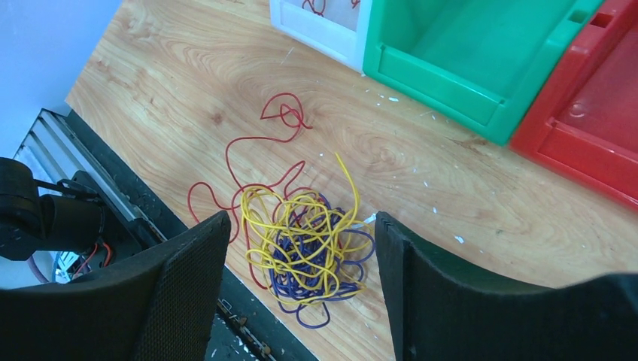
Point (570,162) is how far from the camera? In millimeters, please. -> Approx. 180 mm
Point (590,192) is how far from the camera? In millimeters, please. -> Approx. 202 mm
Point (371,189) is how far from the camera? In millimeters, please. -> Approx. 266 mm
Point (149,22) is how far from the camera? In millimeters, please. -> Approx. 481 mm
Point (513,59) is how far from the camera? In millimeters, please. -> Approx. 239 mm
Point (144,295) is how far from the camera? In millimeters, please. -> Approx. 74 mm
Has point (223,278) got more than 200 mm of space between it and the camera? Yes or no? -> Yes
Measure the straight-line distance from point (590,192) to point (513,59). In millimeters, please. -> Approx. 108 mm
